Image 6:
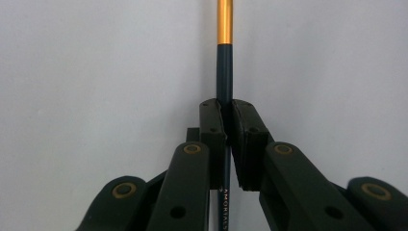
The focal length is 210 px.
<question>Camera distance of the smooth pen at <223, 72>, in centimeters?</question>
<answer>around 9.0 cm</answer>
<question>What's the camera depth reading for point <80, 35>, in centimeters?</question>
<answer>around 10.4 cm</answer>
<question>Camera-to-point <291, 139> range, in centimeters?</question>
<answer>around 11.9 cm</answer>
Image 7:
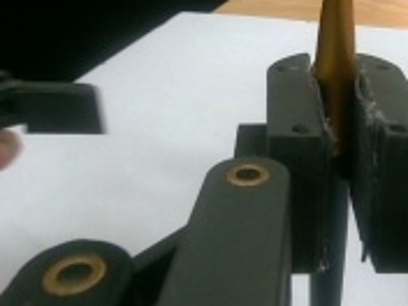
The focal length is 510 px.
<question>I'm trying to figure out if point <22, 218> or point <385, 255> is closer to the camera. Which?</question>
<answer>point <385, 255></answer>
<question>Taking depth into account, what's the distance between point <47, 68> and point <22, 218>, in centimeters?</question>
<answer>around 87.5 cm</answer>
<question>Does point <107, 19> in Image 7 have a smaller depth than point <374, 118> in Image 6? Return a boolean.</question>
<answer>false</answer>
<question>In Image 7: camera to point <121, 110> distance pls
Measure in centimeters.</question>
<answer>around 47.3 cm</answer>
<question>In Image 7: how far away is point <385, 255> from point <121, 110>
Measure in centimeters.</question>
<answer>around 40.7 cm</answer>
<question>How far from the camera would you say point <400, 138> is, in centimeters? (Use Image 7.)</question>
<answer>around 7.6 cm</answer>
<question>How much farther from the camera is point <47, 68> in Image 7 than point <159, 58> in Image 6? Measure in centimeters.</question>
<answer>109.7 cm</answer>
